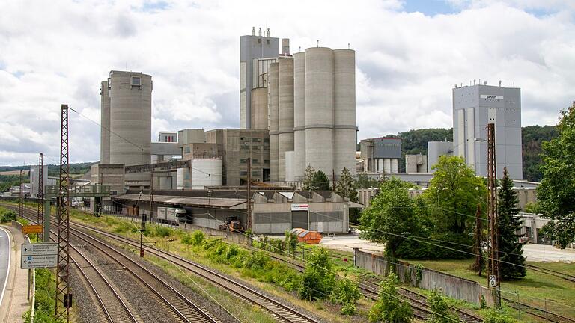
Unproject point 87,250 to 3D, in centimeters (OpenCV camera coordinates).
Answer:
(-1988, 884, 5347)

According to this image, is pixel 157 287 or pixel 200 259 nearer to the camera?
pixel 157 287

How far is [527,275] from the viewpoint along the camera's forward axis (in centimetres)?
3972

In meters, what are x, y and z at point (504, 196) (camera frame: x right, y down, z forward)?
(15.88, 2.54, 39.19)

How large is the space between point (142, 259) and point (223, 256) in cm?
698

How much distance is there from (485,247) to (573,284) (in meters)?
19.0

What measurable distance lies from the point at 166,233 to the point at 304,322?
44647 mm

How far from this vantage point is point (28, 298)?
31.4 m

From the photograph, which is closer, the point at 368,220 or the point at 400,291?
the point at 400,291

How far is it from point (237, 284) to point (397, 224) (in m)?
18.8

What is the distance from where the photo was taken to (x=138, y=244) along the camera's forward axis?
57406 millimetres

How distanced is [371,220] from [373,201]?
1.90 metres

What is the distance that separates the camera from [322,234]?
228 ft

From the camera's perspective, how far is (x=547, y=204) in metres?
31.9

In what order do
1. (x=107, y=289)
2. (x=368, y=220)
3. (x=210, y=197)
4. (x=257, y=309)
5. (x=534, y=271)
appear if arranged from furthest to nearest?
(x=210, y=197), (x=368, y=220), (x=534, y=271), (x=107, y=289), (x=257, y=309)

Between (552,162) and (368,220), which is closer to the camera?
(552,162)

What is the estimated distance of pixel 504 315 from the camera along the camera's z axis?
23.5 m

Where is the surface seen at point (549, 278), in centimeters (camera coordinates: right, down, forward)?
(1867, 836, 3828)

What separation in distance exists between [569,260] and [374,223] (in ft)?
56.1

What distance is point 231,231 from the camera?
218ft

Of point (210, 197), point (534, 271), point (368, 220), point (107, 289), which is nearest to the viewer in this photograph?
point (107, 289)

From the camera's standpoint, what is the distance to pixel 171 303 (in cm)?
2880

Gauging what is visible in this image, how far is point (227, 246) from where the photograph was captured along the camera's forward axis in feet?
165
